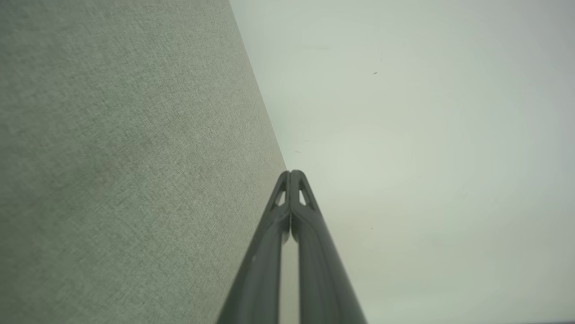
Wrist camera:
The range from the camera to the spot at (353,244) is 84.3 centimeters.
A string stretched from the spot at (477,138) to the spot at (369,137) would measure 26.4 centimeters.
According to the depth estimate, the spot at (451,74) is 48.6 centimeters from the camera.
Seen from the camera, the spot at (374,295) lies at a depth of 83.5 centimeters.
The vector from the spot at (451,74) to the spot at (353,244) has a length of 63.0 centimeters.
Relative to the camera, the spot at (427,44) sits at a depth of 49.5 centimeters.
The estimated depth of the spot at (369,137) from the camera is 63.5 centimeters.
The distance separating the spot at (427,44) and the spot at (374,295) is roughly 85.1 centimeters.
